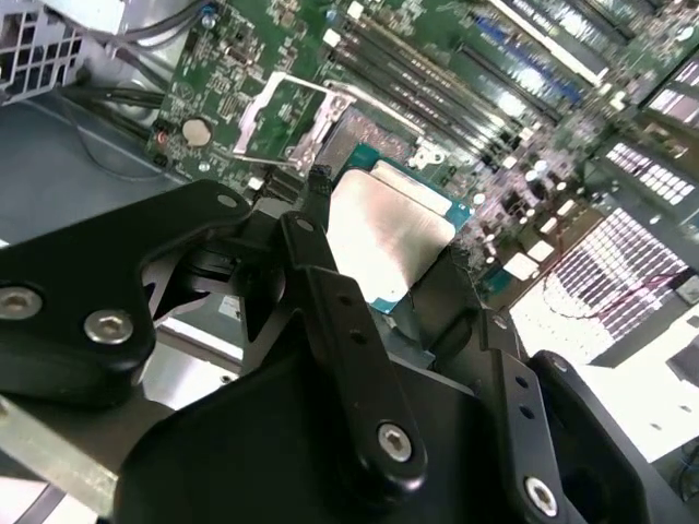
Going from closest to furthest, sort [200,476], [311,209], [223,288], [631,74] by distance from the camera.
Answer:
[200,476]
[223,288]
[311,209]
[631,74]

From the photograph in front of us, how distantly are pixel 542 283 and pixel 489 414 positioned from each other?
0.929 feet

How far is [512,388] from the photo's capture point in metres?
0.087

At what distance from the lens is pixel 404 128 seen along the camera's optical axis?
0.313m

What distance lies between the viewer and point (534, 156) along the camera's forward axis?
321 mm

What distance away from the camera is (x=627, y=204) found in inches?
11.41

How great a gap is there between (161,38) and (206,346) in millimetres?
219

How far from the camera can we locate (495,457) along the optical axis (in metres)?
0.072

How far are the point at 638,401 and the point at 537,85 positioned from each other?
1.303 ft

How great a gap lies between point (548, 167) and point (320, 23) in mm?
194

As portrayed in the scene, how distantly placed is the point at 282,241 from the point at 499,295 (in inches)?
12.06

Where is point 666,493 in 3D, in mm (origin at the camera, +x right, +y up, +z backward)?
(60, -44, -81)

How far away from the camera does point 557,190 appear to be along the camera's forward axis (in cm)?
33.0

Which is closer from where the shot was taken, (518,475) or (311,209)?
(518,475)

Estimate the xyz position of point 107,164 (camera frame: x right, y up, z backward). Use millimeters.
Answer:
(-170, 68, -304)

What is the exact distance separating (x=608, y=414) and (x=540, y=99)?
0.260 m

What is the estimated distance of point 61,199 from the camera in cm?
26.1

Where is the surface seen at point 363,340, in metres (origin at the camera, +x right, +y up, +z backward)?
(0.003, -0.015, -0.079)

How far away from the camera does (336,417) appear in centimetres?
6.5

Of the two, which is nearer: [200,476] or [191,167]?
[200,476]

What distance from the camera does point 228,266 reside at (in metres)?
0.102

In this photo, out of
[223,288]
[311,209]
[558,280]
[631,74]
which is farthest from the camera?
[558,280]
